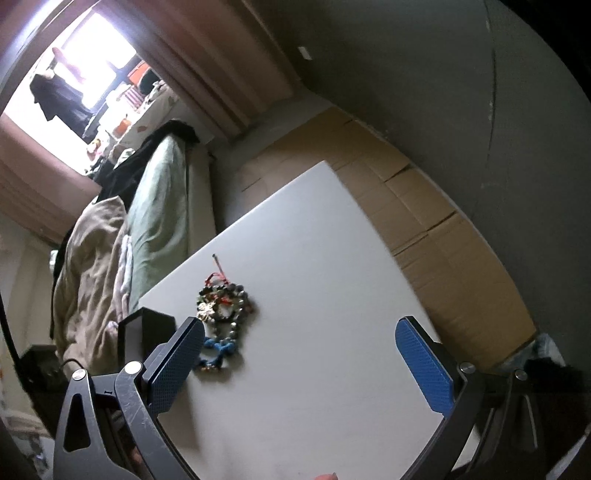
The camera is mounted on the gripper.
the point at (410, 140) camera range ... 24.3 inches.
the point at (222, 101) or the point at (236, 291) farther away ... The point at (222, 101).
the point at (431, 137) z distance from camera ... 19.6 inches.
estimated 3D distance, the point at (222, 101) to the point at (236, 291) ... 54.9 inches.
